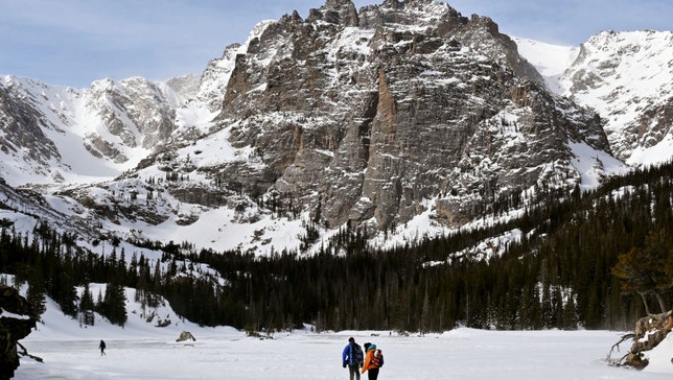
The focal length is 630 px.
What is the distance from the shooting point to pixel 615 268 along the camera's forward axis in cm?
5098

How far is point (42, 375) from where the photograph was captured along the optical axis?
2704cm

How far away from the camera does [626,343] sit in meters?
50.9

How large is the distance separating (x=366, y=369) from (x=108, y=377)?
14025mm

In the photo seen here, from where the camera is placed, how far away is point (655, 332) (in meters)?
36.6

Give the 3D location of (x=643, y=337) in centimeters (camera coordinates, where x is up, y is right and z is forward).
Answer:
(-889, 1844, 3765)

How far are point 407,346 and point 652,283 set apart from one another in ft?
90.4

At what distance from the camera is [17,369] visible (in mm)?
26259

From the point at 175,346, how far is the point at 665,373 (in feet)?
178

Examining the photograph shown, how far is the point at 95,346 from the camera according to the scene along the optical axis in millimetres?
72459

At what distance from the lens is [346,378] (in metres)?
33.5

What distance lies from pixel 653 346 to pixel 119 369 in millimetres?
31259

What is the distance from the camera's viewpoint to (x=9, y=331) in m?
25.9

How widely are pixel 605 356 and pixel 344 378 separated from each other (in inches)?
853

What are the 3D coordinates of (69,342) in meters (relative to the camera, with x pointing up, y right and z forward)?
(-19.05, -33.22, 79.04)

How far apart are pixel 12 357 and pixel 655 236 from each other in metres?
46.8

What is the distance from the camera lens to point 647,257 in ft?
159

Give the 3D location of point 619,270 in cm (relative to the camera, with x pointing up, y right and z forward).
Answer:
(-648, 2263, 5020)
